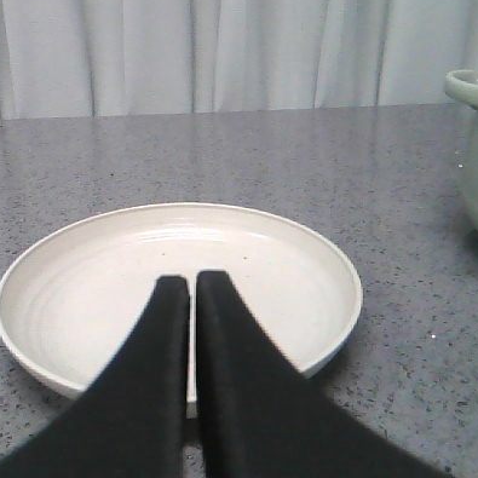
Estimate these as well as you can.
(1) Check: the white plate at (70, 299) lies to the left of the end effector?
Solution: yes
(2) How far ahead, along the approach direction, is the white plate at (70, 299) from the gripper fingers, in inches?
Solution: about 7.7 inches
